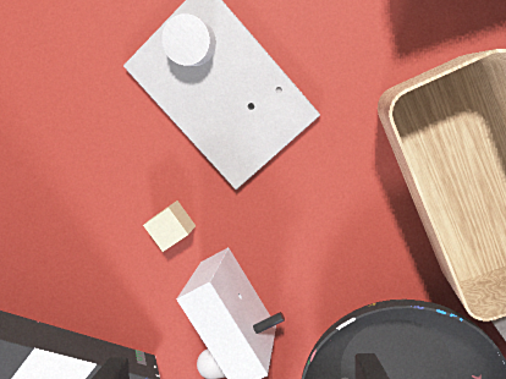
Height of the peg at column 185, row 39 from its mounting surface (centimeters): 2.2
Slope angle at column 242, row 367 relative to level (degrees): 0
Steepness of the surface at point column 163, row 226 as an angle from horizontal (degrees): 0
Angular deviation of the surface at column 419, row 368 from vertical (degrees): 90
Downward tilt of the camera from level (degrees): 76
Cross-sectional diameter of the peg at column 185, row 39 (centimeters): 3.2
